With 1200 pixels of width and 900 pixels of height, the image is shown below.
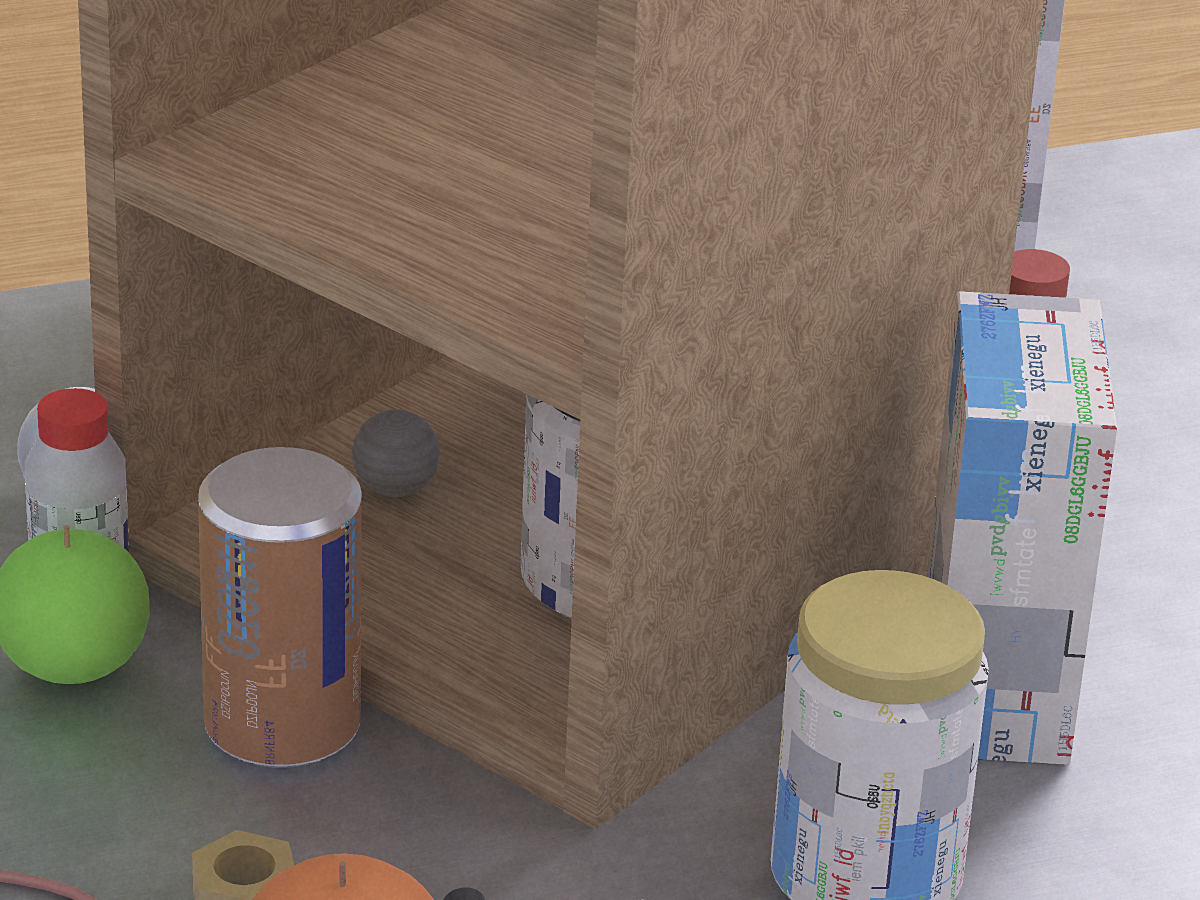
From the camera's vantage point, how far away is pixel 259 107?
154.7 cm

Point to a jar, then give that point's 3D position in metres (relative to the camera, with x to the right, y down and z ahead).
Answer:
(879, 740), at (0.106, 0.111, 1.371)

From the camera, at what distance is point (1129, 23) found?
405.9cm

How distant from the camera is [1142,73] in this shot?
3956mm

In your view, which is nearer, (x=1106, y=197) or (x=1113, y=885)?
(x=1113, y=885)

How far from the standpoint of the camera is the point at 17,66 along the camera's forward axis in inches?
152.11

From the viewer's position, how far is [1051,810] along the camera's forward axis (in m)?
1.50

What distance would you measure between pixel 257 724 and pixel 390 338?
280mm

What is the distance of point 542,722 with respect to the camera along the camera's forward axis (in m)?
1.51

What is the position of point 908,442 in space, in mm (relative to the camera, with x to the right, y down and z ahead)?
(134, -3, 1564)

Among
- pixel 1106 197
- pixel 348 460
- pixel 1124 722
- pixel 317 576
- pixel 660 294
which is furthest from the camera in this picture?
pixel 1106 197

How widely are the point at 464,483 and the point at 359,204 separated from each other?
21.4cm

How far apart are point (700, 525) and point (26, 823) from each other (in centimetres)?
30.0

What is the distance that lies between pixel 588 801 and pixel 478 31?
365 millimetres

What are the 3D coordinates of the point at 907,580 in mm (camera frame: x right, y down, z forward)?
(120, 51, 1410)

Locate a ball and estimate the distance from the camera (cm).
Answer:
[395, 453], 161.8 cm

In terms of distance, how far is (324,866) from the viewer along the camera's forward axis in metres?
1.33

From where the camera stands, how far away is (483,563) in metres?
1.60

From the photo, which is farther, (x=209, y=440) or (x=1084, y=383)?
(x=209, y=440)
